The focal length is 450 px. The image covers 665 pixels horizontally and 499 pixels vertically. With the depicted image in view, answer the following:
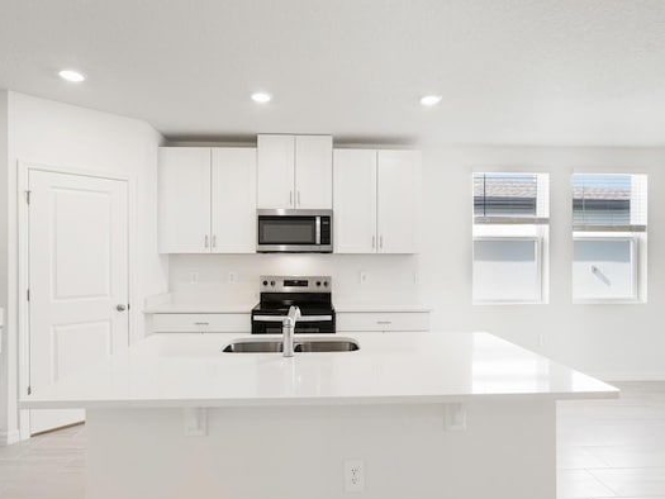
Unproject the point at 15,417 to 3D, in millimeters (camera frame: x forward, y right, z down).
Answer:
(3087, -2138, 1135)

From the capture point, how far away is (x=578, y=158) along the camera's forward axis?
15.0 ft

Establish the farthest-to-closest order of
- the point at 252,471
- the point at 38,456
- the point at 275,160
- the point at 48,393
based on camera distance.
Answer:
the point at 275,160
the point at 38,456
the point at 252,471
the point at 48,393

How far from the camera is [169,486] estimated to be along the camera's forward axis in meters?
1.81

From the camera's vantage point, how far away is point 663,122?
3678 millimetres

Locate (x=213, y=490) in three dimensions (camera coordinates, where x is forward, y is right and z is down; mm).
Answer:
(1817, -476, 968)

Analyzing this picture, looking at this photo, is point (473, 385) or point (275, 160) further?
point (275, 160)

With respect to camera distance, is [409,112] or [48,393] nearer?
[48,393]

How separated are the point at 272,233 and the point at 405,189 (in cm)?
127

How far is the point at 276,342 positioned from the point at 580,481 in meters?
1.88

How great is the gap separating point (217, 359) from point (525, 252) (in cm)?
364

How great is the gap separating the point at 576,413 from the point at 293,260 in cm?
274

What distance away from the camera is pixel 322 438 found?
6.07 ft

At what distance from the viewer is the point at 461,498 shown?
6.06 feet

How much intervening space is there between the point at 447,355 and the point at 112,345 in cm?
270

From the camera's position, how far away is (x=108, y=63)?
102 inches

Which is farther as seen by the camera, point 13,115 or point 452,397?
point 13,115

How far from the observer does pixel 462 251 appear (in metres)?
4.53

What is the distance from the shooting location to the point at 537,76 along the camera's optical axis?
273 centimetres

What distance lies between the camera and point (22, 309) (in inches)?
122

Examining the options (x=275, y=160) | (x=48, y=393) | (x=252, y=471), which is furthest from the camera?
(x=275, y=160)

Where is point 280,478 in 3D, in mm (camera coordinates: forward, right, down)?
(1832, -210, 927)

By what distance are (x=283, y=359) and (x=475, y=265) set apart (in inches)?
122
